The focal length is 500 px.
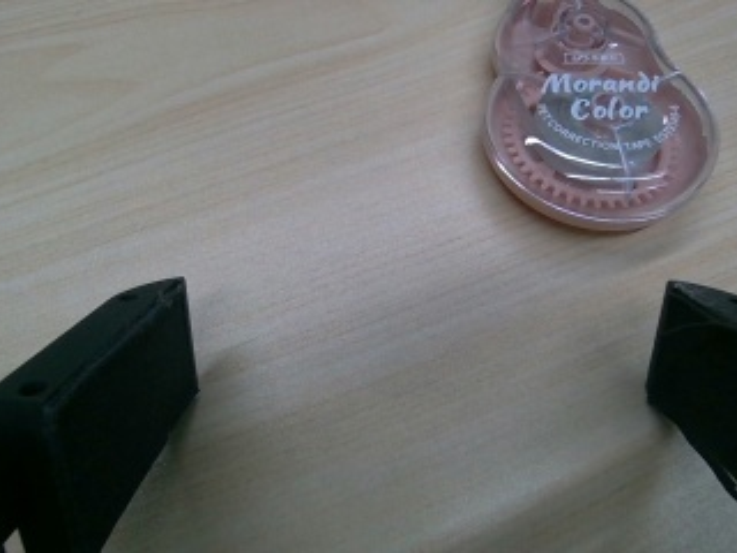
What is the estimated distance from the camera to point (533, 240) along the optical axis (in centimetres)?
11.4

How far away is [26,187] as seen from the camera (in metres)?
0.125

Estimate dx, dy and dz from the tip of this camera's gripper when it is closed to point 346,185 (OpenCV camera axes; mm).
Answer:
(-17, -30, 9)

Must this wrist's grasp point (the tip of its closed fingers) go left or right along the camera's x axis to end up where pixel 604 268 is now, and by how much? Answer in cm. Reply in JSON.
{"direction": "right", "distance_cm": 4.1}

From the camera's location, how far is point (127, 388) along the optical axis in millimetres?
70

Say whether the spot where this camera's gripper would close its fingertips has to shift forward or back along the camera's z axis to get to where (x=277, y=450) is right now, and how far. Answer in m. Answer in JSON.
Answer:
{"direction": "back", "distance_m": 0.018}

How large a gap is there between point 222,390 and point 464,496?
0.051 m

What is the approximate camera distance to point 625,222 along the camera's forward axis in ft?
0.356

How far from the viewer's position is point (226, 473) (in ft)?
0.308

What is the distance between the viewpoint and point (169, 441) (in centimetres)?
9.7

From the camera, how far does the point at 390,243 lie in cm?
11.5

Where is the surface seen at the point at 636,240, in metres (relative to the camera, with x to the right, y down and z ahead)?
(0.062, -0.008, 0.113)

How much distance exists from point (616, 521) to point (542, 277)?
0.049 m

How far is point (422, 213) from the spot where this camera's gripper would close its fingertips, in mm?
23

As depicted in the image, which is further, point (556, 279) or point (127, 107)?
point (127, 107)

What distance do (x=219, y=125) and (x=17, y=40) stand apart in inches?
2.91

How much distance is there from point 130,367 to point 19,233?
0.073 meters

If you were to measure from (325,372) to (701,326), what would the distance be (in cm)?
6.7

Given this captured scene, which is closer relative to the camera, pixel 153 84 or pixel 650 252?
pixel 650 252

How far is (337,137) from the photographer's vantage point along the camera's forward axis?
0.423 ft

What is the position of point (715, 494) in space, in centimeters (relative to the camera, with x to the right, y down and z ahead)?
(6.4, 4.0, 9.0)

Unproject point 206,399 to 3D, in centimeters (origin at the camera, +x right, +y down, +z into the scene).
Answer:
(-3.2, 2.5, 10.0)

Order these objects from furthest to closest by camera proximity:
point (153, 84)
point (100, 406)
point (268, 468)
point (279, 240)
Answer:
point (153, 84), point (279, 240), point (268, 468), point (100, 406)

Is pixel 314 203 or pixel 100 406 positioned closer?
pixel 100 406

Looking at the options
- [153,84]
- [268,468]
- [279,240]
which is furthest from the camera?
[153,84]

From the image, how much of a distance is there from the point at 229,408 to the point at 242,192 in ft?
0.171

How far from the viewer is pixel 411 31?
5.77 inches
